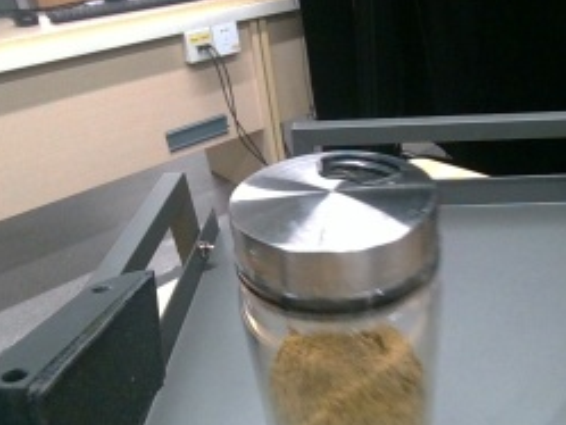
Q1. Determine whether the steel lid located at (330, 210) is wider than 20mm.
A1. yes

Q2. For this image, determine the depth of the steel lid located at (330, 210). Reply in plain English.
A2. Looking through the camera, the steel lid located at (330, 210) is about 129mm away.

